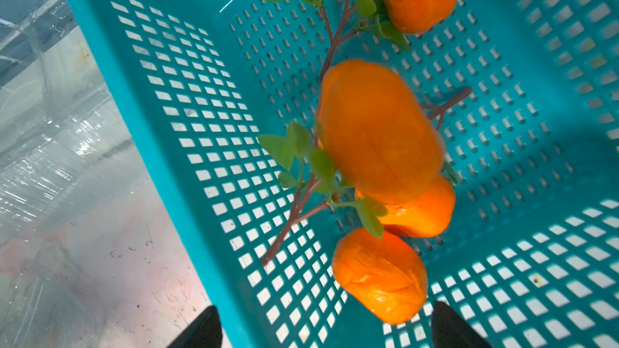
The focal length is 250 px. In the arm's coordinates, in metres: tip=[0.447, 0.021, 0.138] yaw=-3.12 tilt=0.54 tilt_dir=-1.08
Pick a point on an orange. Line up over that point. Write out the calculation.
Orange: pixel (378, 268)
Going straight down, the gripper lands at: (343, 263)
Error right in the picture ≈ 0.020 m
Error up in the picture ≈ 0.000 m
Picture right, in the arm's axes = (cos(yaw), sin(yaw)) = (cos(-3.12), sin(-3.12)) = (-1.000, -0.022)
Picture up, in the arm's axes = (-sin(yaw), cos(yaw)) = (0.022, -1.000)
Move = error right · picture right + error up · picture up = 0.020 · (-1.000, -0.022) + 0.000 · (0.022, -1.000) = (-0.020, 0.000) m
New position = tip + move = (0.447, 0.021) + (-0.020, 0.000) = (0.427, 0.021) m
Length of the move = √((-0.020)² + 0.000²) = 0.02000 m
Lined up to begin with (within 0.02 m)? 0.02000 ≥ 0.02, so no
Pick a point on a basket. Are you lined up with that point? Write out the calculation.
Basket: pixel (550, 266)
Going straight down, the gripper lands at: (343, 263)
Error right in the picture ≈ 0.118 m
Error up in the picture ≈ -0.001 m
Picture right, in the arm's axes = (cos(yaw), sin(yaw)) = (cos(-3.12), sin(-3.12)) = (-1.000, -0.022)
Picture up, in the arm's axes = (-sin(yaw), cos(yaw)) = (0.022, -1.000)
Move = error right · picture right + error up · picture up = 0.118 · (-1.000, -0.022) + (-0.001) · (0.022, -1.000) = (-0.118, -0.002) m
New position = tip + move = (0.447, 0.021) + (-0.118, -0.002) = (0.329, 0.019) m
Length of the move = √((-0.118)² + (-0.002)²) = 0.118 m
Lined up (within 0.02 m)? 0.118 ≥ 0.02, so no
